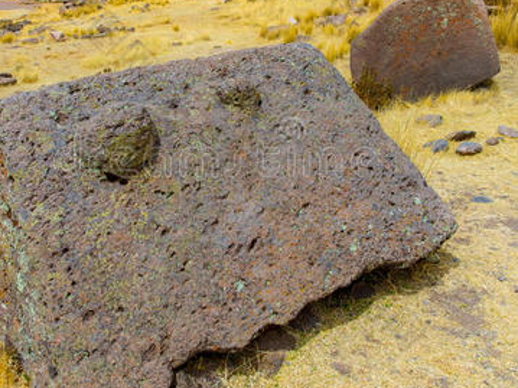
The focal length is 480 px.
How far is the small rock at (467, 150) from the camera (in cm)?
449.6
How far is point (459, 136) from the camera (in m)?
4.758
